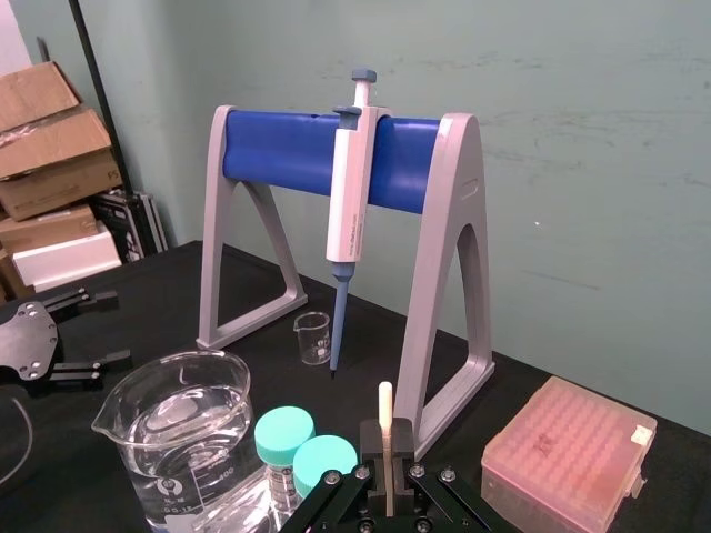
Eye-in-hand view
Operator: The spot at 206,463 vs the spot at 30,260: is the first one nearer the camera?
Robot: Yes
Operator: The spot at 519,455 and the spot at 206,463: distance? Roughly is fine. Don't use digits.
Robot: Two hundred twelve millimetres
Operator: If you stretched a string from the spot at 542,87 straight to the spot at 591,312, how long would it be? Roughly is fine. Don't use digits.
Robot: Three hundred fifty-four millimetres
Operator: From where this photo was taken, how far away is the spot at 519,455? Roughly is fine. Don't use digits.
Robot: Three hundred eight millimetres
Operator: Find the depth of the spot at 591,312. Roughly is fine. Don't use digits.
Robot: Six hundred ninety-four millimetres
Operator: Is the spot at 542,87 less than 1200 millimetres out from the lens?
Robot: Yes
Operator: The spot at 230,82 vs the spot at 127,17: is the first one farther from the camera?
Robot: No
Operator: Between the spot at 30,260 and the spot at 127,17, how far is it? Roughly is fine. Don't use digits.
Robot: Eight hundred sixty-three millimetres
